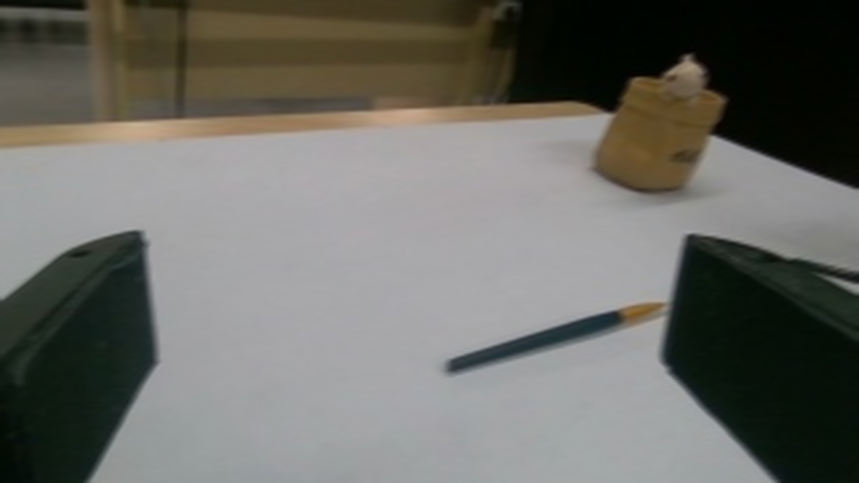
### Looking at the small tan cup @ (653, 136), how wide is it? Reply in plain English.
I'd put it at 7.2 cm.

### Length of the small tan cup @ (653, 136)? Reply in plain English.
Around 10.2 cm, longest side.

